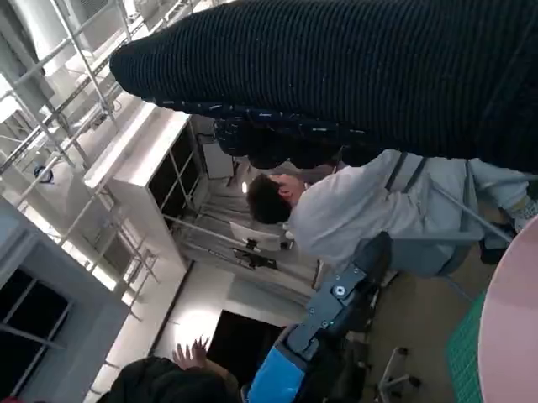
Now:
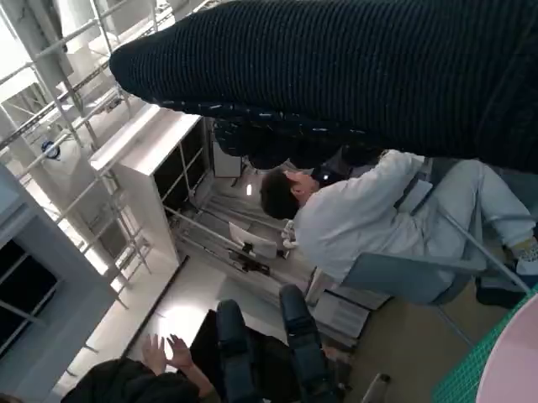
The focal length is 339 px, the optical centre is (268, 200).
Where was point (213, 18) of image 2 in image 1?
on the gripper
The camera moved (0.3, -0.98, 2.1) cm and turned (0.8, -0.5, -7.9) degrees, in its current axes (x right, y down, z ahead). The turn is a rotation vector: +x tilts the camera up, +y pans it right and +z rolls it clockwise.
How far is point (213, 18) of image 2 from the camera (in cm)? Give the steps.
Match in image 1: it moves with the camera, so can't triangulate
Depth ≈ 7.6 cm
